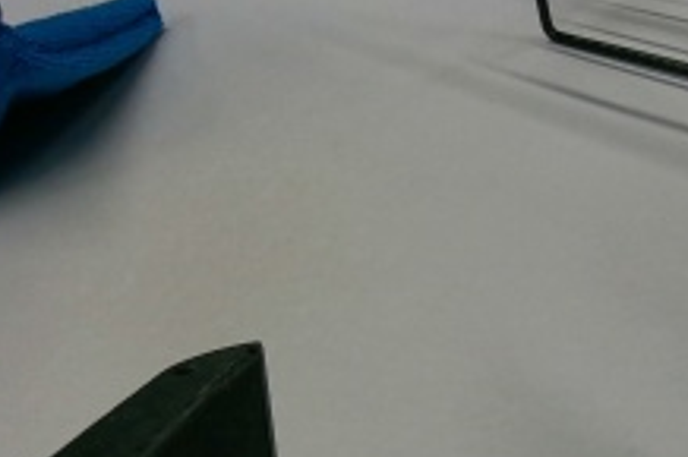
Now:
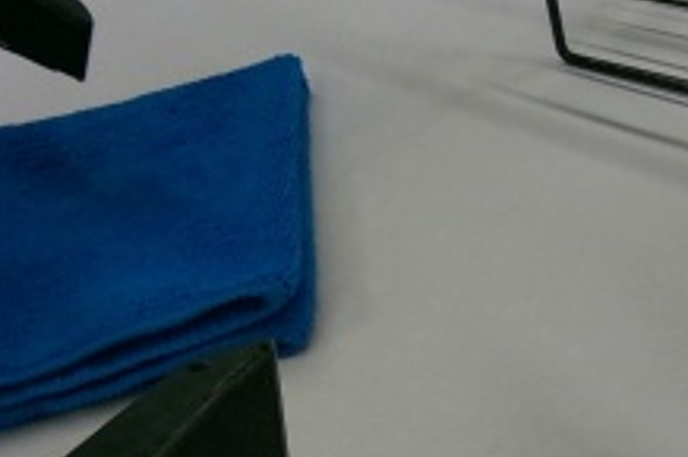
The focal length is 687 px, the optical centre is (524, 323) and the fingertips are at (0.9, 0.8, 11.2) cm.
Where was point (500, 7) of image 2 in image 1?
out of view
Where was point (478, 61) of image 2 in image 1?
[466, 39]
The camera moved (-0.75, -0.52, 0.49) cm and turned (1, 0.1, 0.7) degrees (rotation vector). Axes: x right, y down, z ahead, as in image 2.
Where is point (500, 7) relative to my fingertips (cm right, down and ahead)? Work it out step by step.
Match in image 1: out of view, so can't triangulate
Depth: about 30.5 cm
Right of the camera = (x - centre x) * depth / focal length = (500 - 524) * 30.5 / 687 = -1.1 cm
Down from the camera = (y - centre y) * depth / focal length = (7 - 323) * 30.5 / 687 = -14.0 cm
Offset = (right, down, depth) - fingertips = (-1.1, -14.0, 30.5) - (0.9, 0.8, 11.2) = (-2.0, -14.8, 19.3) cm
Between the fingers? no
